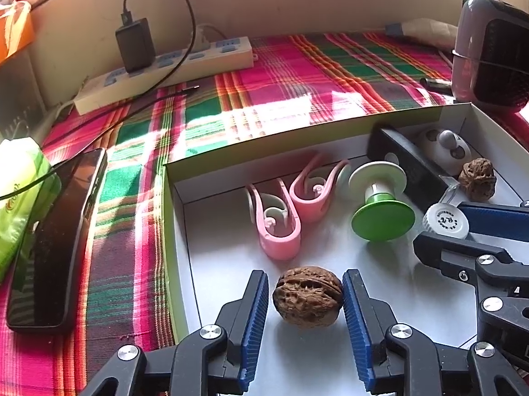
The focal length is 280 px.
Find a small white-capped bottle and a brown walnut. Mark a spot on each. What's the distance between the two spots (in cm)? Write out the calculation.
Small white-capped bottle: pixel (444, 219), depth ≈ 13.9 cm
Brown walnut: pixel (307, 296), depth ≈ 10.8 cm
Difference across the image ≈ 8.0 cm
Depth difference = 13.9 - 10.8 = 3.1 cm
Distance = √(difference across the image² + depth difference²) = √(8.0² + 3.1²) = 8.6 cm
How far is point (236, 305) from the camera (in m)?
0.093
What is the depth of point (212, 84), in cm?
28.8
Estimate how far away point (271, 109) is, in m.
0.244
